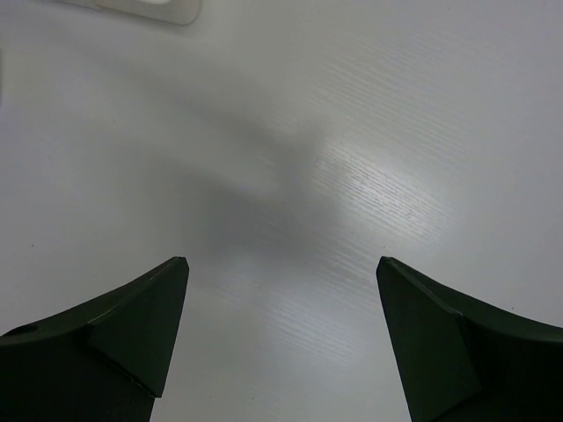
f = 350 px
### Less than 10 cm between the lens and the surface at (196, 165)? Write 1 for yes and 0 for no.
0

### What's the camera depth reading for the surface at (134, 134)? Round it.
about 26 cm

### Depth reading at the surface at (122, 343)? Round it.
about 9 cm

